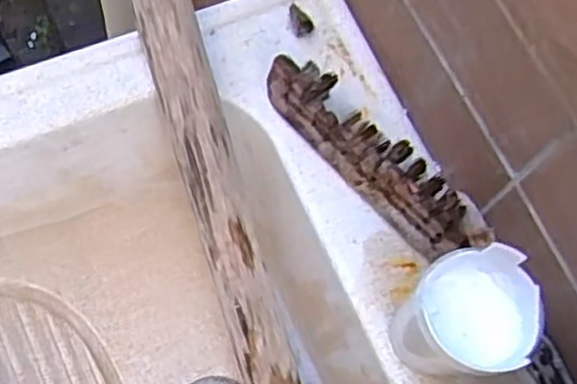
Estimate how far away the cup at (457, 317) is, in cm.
35.9
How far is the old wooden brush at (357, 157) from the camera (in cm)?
40.0
